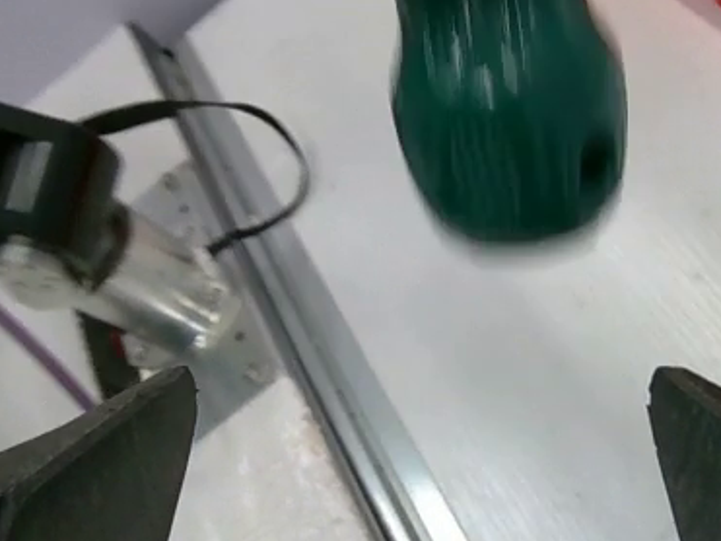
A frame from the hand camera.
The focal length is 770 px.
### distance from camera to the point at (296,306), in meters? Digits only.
0.470

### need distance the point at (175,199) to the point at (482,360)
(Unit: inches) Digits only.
10.4

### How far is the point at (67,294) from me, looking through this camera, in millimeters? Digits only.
413

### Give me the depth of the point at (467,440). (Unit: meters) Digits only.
0.379

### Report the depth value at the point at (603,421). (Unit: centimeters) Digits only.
34.8

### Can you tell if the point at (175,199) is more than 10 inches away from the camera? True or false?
True

